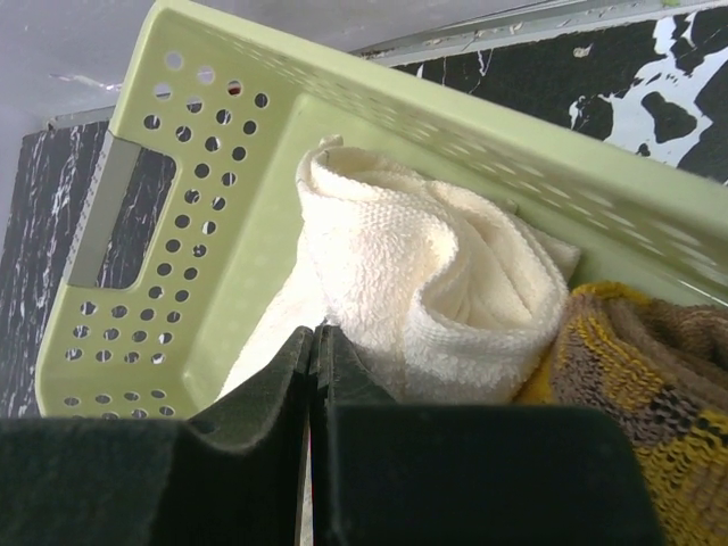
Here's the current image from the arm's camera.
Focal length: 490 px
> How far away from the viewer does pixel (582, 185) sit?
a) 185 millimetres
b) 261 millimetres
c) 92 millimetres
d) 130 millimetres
c) 92 millimetres
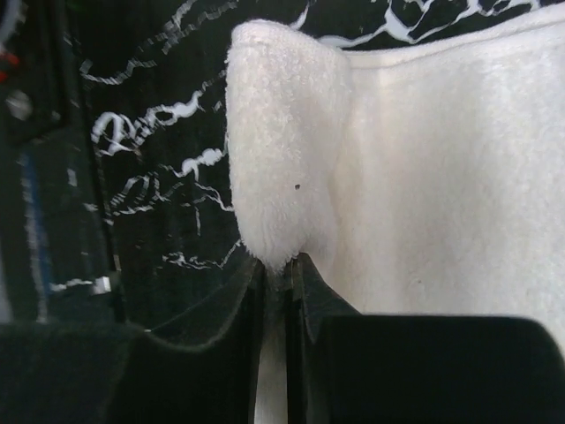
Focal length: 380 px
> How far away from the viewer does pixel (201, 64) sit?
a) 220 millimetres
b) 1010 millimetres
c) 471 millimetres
a) 220 millimetres
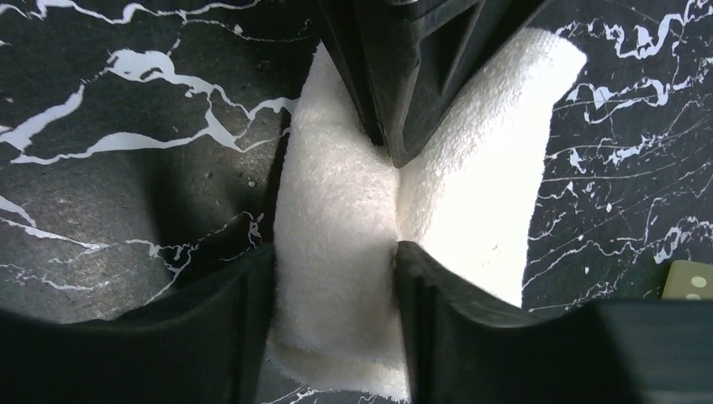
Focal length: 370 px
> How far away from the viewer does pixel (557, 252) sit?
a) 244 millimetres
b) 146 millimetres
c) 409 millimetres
a) 244 millimetres
